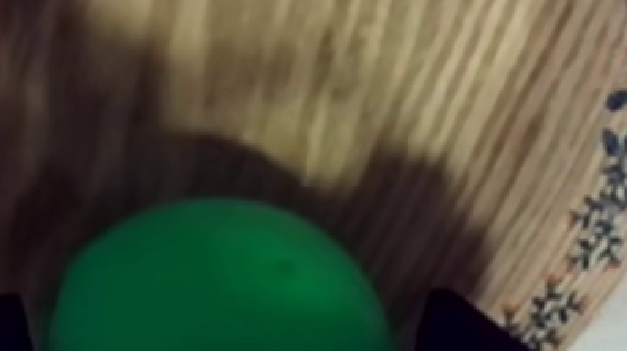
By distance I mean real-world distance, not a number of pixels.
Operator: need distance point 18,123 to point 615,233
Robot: roughly 14.3cm
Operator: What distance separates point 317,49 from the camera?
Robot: roughly 12.2cm
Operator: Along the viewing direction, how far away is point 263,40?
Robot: roughly 11.9cm
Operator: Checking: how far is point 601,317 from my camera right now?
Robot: roughly 17.1cm
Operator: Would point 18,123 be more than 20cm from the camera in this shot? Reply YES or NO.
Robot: NO
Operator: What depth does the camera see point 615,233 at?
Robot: roughly 14.3cm
